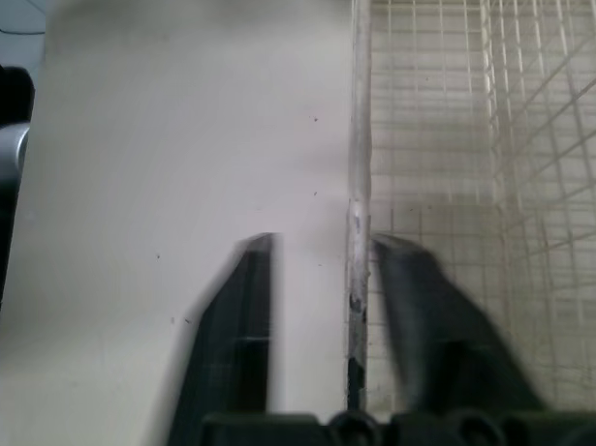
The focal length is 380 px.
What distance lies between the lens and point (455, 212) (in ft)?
0.597

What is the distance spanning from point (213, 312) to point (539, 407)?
57 millimetres

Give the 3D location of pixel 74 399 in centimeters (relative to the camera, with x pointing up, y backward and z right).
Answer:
(-8.5, -17.7, -10.8)

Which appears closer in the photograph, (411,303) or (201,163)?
(411,303)

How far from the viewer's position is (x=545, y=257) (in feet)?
0.568

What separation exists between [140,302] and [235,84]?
126 millimetres

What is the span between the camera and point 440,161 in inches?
7.44

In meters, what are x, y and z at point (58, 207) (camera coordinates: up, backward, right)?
(0.009, -0.201, -0.130)

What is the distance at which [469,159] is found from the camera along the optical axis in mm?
187

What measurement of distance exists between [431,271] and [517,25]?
19.8cm

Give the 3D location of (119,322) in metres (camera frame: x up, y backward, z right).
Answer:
(-0.049, -0.184, -0.089)

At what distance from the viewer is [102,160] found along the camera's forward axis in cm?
20.4

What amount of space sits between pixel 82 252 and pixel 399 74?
19.3cm

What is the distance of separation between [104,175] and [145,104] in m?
0.046

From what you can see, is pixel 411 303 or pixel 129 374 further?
pixel 129 374

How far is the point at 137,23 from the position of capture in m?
0.222

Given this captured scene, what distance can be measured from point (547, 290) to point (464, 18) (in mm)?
152

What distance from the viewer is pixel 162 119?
0.676 feet

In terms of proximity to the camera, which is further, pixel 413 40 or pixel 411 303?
pixel 413 40

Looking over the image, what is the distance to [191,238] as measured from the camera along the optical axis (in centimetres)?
19.0

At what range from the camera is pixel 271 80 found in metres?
0.206
